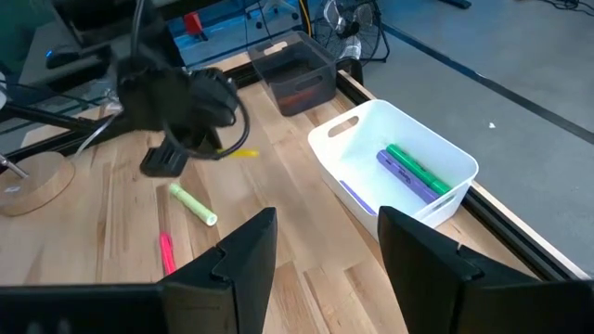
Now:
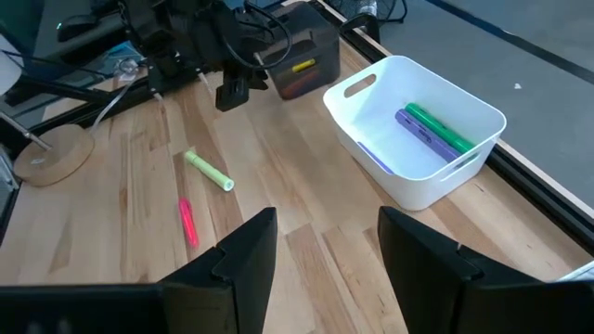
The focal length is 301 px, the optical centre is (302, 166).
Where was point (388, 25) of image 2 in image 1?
[372, 63]
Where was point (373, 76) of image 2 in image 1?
[356, 118]
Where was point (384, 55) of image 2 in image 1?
[367, 97]
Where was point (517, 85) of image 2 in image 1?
[491, 125]
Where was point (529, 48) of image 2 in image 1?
[501, 91]
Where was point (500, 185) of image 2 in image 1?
[475, 226]
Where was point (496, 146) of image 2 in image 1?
[470, 188]
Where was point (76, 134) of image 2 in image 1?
[56, 162]
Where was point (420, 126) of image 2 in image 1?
[400, 167]
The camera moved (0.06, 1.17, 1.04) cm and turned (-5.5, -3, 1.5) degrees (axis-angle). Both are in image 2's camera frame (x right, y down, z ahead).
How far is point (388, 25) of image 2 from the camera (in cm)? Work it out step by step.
In image 1: (372, 63)
Lens distortion: small
With the camera's turn undone = (372, 63) rotated by (5.5, 3, -1.5) degrees = (389, 26)
Disparity in x = 389 - 388 = 1 px, too small to triangulate
Depth ≈ 220.0 cm
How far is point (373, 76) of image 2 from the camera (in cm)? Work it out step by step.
In image 1: (356, 118)
Lens distortion: small
With the camera's turn undone = (356, 118) rotated by (5.5, 3, -1.5) degrees = (372, 85)
Disparity in y = 85 - 76 = 9 px, too small to triangulate
Depth ≈ 53.2 cm
